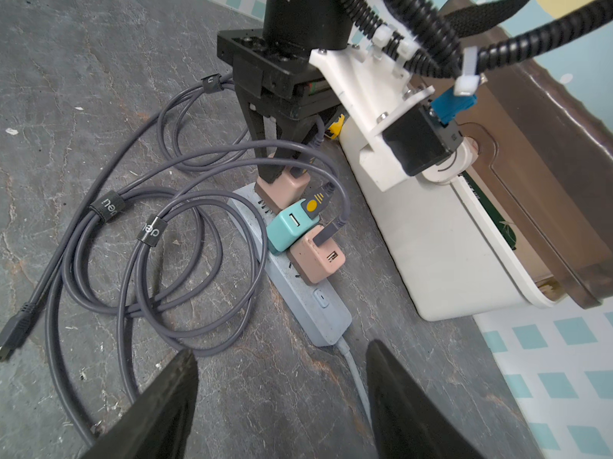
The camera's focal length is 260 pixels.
Q: So, are my fingers currently left of the grey power strip?
A: yes
Q: Tell me: which way should the gripper move sideways to avoid the pink adapter seen at [316, 256], left or right?
A: left
Q: How must the teal adapter seen at [286, 228] translate in the camera frame (left/right, up/down, forward/back) to arrive where the pink adapter seen at [316, 256] is? Use inches.
A: right by 1.0 inches, down by 0.9 inches and forward by 0.0 inches
Q: In the wrist camera image, which vertical direction is the grey power strip from the teal adapter seen at [286, 228]? Reply with down or up.
A: down
